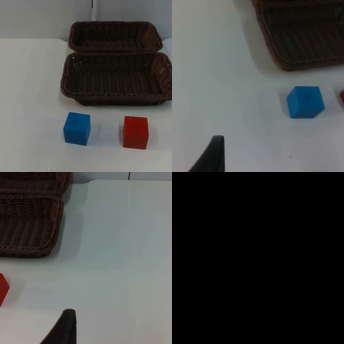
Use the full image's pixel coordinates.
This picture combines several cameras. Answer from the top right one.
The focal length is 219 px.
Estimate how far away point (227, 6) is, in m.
0.597
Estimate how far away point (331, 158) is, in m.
0.413
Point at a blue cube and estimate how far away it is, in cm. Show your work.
Pixel: (305, 101)
Opposite edges: (287, 102), (323, 102)
Size in pixels = 323 − 287 = 36 px
Real size ≈ 7.0 cm
Depth = focal length × real size / size in pixels = 219 × 7.0 / 36 = 42.6 cm
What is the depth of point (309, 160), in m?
0.406
